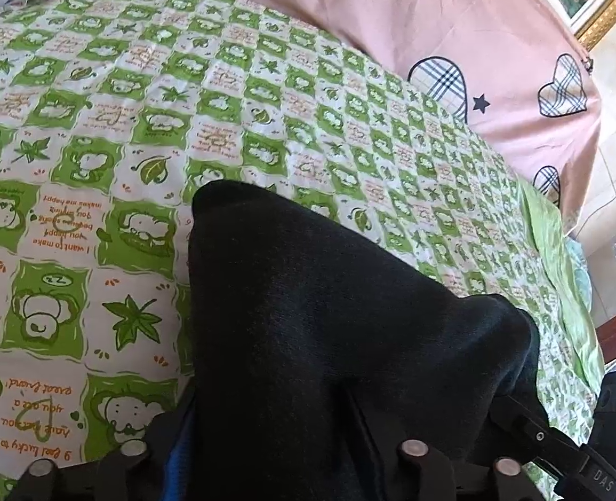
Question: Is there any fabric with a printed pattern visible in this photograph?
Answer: Yes, there is.

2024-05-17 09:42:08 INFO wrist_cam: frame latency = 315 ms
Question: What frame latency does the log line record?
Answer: The log line records a frame latency of 315 ms.

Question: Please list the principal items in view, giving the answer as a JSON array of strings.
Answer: ["folded black cloth item", "green and white patterned bedsheet", "pink fabric with hearts and stars", "black gripper parts"]

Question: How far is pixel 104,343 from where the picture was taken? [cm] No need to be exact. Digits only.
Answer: 11

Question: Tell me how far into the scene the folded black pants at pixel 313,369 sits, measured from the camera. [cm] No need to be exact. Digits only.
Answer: 10

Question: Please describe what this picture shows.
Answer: A dark piece of folded cloth lies on a bed covered with a green and white checked cartoon sheet, with pink heart-patterned fabric behind it and parts of a black gripper at the lower edge.

